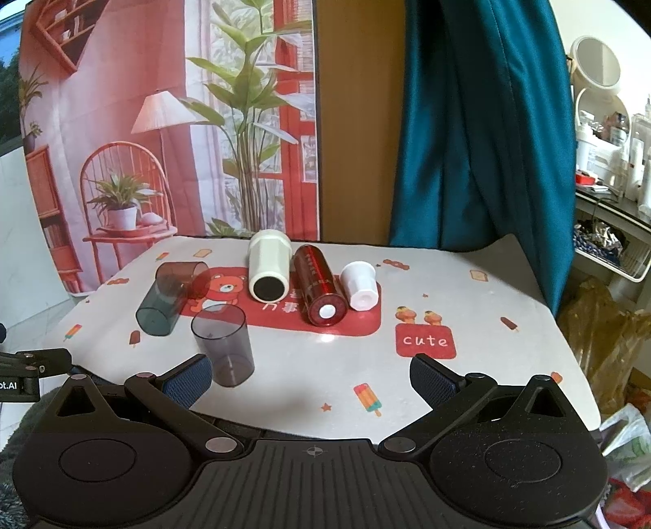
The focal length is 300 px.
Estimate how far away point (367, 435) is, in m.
0.314
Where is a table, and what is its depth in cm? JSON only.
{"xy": [485, 349], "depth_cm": 41.3}
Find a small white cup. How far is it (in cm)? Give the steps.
Location: (360, 287)
Edge pixels: (356, 261), (362, 311)
Apparent size = sqrt((362 - 356)^2 + (311 - 261)^2) = 50 px
Physical size: about 8.8 cm
Depth = focal length * physical size / apparent size = 300 * 8.8 / 50 = 52.8 cm
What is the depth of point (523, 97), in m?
0.330
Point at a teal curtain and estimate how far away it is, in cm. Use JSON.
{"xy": [468, 143], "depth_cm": 49.4}
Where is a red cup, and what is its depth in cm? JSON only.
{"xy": [320, 289], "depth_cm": 47.0}
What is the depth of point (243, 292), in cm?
57.1
